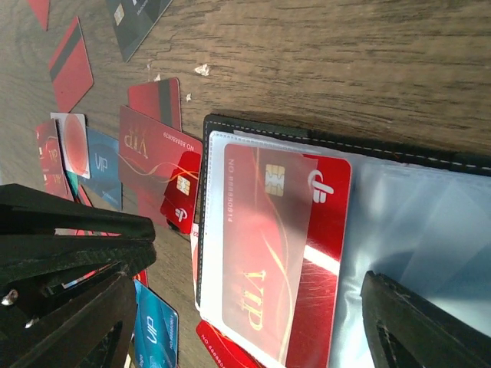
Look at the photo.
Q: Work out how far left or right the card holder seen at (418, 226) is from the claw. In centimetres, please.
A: Roughly 4.6 centimetres to the right.
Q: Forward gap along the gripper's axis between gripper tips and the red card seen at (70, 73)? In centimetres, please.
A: 19.0 centimetres.
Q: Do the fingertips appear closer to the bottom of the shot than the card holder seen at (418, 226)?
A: Yes.
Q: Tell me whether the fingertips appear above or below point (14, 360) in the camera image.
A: The fingertips appear above point (14, 360) in the camera image.
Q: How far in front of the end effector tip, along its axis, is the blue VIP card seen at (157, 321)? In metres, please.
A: The blue VIP card seen at (157, 321): 0.077 metres.
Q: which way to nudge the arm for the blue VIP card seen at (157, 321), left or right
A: I'd say left.
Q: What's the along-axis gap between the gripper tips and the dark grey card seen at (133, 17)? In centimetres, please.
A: 12.4 centimetres in the pointing direction.
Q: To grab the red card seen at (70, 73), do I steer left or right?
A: From what I can see, left.
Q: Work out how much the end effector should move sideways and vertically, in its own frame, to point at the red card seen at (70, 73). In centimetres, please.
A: Shift 14.9 centimetres to the left and 5.1 centimetres up.
